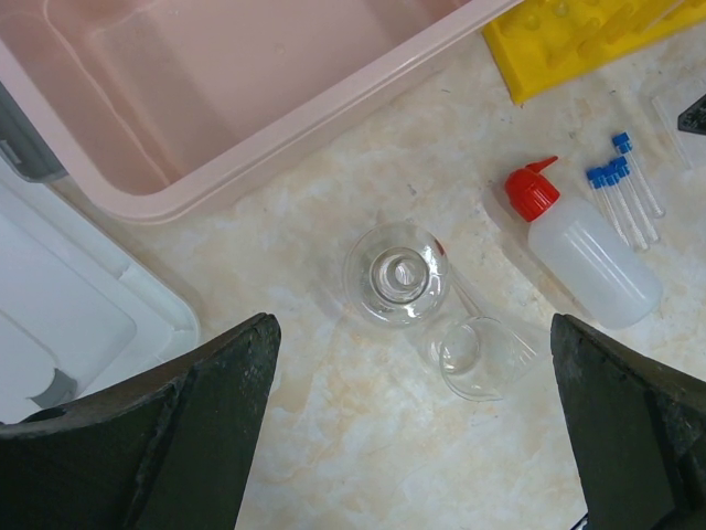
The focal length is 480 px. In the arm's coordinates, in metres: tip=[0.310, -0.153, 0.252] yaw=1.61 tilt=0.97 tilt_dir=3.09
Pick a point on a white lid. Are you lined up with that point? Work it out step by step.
White lid: pixel (25, 320)
Where the gripper would land if it went straight down: (378, 318)
Error right in the picture ~ -0.252 m
Error up in the picture ~ -0.002 m
Picture right, in the arm's axes = (cos(yaw), sin(yaw)) = (cos(1.61), sin(1.61)) = (-0.039, 0.999)
Picture up, in the arm's axes = (-sin(yaw), cos(yaw)) = (-0.999, -0.039)
Move = error right * picture right + error up * picture up = -0.252 * (-0.039, 0.999) + (-0.002) * (-0.999, -0.039) = (0.012, -0.252) m
Goal = tip + move = (0.310, -0.153) + (0.012, -0.252) = (0.322, -0.405) m
Distance to move = sqrt(0.012**2 + (-0.252)**2) = 0.252 m
Lined up (within 0.02 m)? 0.252 >= 0.02, so no
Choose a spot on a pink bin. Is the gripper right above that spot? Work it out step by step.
Pink bin: pixel (213, 88)
Where the gripper would land if it went straight down: (378, 318)
Error right in the picture ~ -0.129 m
Error up in the picture ~ 0.177 m
Picture right, in the arm's axes = (cos(yaw), sin(yaw)) = (cos(1.61), sin(1.61)) = (-0.039, 0.999)
Picture up, in the arm's axes = (-sin(yaw), cos(yaw)) = (-0.999, -0.039)
Move = error right * picture right + error up * picture up = -0.129 * (-0.039, 0.999) + 0.177 * (-0.999, -0.039) = (-0.172, -0.136) m
Goal = tip + move = (0.310, -0.153) + (-0.172, -0.136) = (0.138, -0.289) m
Distance to move = sqrt((-0.172)**2 + (-0.136)**2) = 0.219 m
Lined up (within 0.02 m)? 0.219 >= 0.02, so no
